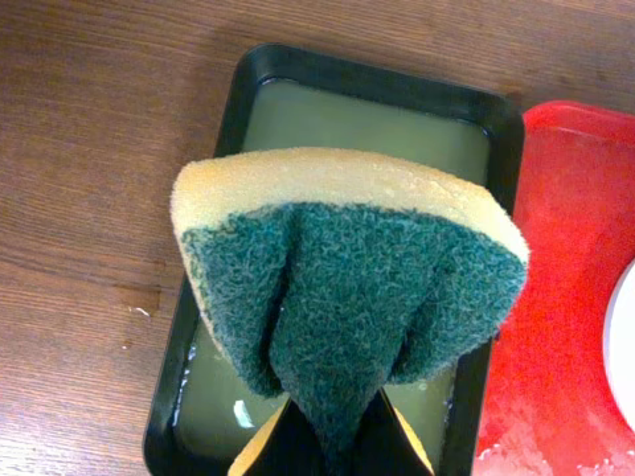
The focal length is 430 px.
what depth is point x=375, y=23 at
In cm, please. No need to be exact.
It's roughly 32 centimetres from the lens.

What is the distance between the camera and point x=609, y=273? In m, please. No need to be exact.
It's about 0.30 metres away.

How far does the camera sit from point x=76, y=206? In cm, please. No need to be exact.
It's about 30 centimetres away.

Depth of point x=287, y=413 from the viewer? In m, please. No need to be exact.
Maybe 0.07 metres.

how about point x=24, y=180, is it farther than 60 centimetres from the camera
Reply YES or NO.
NO

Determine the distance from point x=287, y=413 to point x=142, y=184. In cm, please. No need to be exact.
The distance is about 26 centimetres.

